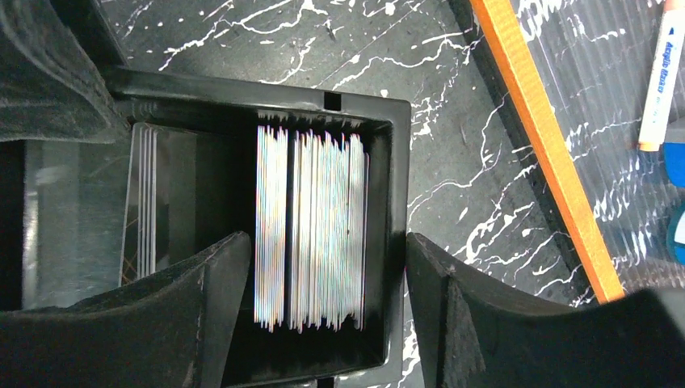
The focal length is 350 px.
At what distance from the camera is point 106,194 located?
18.9cm

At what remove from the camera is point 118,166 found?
187 millimetres

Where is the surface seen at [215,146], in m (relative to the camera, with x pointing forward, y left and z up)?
(0.169, 0.062, 0.025)

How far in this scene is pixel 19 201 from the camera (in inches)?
6.94

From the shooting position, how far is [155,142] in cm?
14.9

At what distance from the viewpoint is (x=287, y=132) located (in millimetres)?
151

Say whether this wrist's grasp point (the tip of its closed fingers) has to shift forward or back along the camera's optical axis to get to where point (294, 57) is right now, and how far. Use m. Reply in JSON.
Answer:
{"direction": "forward", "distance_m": 0.050}

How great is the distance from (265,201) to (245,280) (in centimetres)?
3.5

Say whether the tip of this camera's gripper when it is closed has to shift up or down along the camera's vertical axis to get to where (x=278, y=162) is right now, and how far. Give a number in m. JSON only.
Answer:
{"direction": "up", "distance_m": 0.033}

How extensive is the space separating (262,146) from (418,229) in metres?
0.137

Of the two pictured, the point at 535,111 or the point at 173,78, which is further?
the point at 535,111

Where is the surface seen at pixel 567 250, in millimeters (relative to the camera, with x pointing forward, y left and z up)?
(283, -183, -43)

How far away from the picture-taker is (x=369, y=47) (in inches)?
8.23

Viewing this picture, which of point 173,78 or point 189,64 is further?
point 189,64

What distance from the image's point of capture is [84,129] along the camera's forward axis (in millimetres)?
113

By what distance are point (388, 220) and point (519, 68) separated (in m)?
0.141

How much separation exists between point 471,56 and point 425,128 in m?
0.056

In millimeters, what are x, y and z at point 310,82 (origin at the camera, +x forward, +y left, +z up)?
(205, 19, 67)

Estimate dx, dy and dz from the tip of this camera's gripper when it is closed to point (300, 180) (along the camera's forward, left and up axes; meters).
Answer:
(0.002, 0.011, 0.025)

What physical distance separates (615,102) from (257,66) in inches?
10.21

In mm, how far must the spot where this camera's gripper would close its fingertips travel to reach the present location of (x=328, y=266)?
15

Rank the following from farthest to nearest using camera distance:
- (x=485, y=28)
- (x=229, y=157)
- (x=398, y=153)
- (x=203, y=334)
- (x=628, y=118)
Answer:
1. (x=628, y=118)
2. (x=485, y=28)
3. (x=229, y=157)
4. (x=398, y=153)
5. (x=203, y=334)

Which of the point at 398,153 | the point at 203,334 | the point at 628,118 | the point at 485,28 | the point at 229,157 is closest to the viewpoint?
the point at 203,334

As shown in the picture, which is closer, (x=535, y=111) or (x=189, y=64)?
(x=189, y=64)

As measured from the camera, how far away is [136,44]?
0.179 metres

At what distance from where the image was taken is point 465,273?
94 mm

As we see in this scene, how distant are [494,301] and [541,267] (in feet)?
0.809
